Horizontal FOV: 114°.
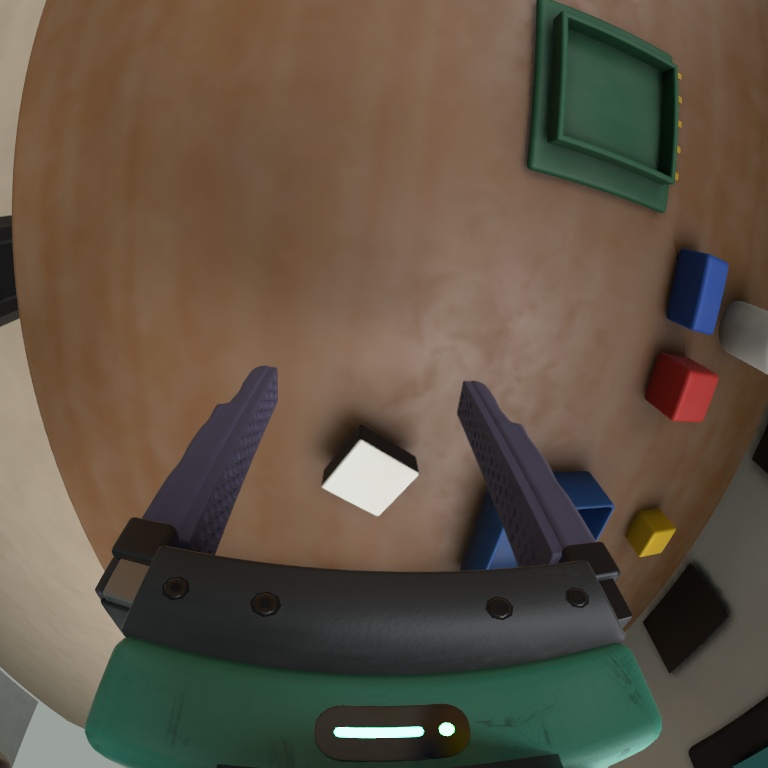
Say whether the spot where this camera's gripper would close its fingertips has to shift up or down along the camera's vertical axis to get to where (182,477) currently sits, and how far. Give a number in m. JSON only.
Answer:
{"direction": "down", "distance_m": 0.021}

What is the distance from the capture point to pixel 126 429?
0.274m

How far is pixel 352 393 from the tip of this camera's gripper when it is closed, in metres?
0.101

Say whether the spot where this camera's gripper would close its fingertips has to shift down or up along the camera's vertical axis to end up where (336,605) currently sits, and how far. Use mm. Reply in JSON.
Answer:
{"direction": "down", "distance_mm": 31}

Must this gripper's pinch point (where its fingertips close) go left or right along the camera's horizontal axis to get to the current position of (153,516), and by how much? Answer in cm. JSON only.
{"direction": "left", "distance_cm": 4.7}

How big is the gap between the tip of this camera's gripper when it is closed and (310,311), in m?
0.099

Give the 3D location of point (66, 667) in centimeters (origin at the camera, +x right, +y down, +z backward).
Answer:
(-375.6, 335.3, -251.6)

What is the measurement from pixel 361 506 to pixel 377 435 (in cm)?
5.4

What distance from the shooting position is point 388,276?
236mm

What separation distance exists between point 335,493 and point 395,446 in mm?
54

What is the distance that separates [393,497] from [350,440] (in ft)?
0.169

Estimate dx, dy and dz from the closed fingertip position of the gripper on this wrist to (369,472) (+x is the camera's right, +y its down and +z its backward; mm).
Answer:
(-4, 57, -87)

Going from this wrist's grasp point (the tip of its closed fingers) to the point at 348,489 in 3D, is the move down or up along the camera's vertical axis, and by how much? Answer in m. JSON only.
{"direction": "down", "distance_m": 0.071}

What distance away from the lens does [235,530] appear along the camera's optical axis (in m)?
0.319

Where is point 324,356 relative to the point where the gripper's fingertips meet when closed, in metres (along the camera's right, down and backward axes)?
(-0.034, -0.022, -0.088)

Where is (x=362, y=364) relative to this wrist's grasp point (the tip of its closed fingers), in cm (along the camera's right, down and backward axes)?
(-0.8, -1.6, -9.1)

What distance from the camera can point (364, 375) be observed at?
26.3 centimetres

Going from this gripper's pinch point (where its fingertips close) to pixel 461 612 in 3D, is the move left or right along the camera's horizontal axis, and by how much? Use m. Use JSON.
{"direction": "right", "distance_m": 0.018}

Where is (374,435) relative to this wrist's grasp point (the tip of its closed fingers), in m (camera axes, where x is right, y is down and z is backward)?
(0.000, 0.032, -0.093)

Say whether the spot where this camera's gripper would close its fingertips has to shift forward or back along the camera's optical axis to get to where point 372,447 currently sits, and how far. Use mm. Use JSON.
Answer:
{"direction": "forward", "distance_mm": 80}
